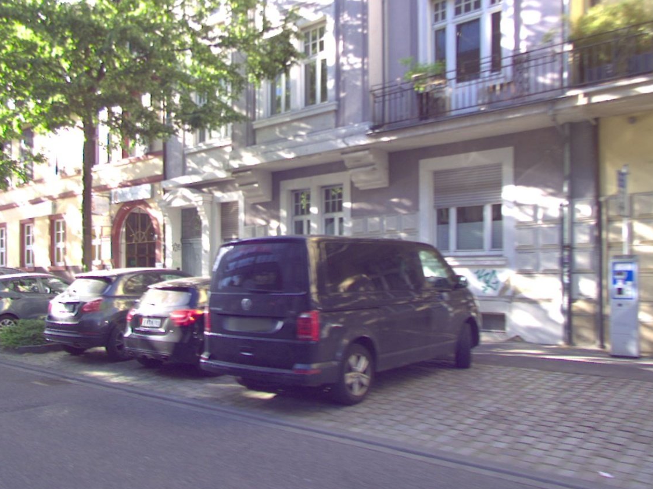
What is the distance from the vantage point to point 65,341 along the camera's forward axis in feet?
31.4

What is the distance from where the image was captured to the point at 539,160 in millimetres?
11758

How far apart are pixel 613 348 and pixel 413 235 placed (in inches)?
177

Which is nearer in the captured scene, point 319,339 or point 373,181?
point 319,339

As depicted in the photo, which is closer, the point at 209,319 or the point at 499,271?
the point at 209,319

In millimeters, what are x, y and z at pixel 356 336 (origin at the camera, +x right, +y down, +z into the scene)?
(324, 999, 6487)

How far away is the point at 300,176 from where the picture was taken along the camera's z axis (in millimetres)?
15363

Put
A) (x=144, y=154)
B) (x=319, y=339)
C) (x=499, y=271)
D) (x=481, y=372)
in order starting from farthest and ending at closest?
(x=144, y=154), (x=499, y=271), (x=481, y=372), (x=319, y=339)

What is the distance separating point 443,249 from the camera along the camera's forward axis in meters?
13.0

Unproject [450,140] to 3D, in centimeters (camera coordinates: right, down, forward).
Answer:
(258, -211, 1254)

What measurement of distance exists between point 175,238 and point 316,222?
5821 mm

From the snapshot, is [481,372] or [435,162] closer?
[481,372]

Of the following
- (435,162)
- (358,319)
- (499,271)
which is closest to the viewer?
(358,319)

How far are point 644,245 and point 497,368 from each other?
3687mm

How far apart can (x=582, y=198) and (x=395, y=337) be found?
5.92 meters

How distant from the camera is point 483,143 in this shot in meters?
12.5

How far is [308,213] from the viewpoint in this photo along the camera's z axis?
16944 millimetres

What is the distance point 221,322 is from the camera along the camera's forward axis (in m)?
6.74

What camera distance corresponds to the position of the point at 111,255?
20.4 metres

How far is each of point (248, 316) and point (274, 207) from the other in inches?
377

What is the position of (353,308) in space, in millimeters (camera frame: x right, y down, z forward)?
(288, 705, 6517)

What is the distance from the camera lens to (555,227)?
37.7 feet

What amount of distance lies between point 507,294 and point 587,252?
166cm
